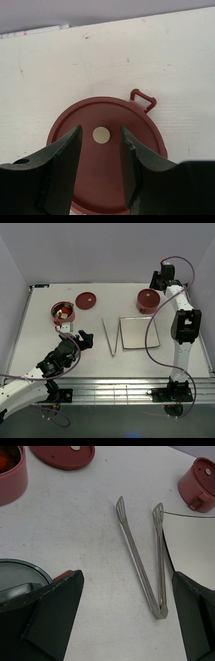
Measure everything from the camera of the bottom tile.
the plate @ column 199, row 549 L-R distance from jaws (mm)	right: 180
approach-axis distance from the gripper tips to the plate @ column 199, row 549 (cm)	22.8
